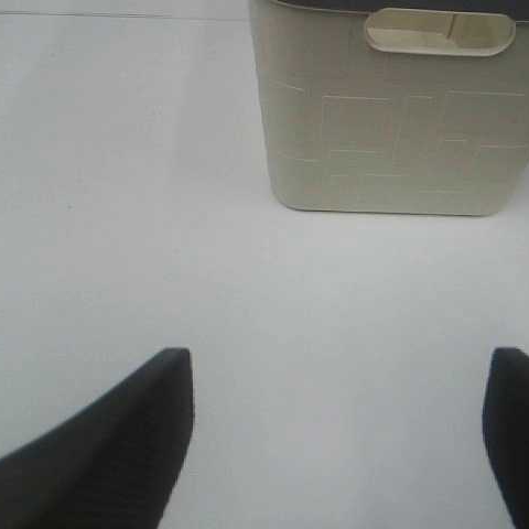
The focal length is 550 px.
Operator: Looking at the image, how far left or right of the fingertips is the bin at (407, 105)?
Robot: 4.5 centimetres right
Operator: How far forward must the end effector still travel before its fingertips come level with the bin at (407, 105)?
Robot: 23.7 centimetres
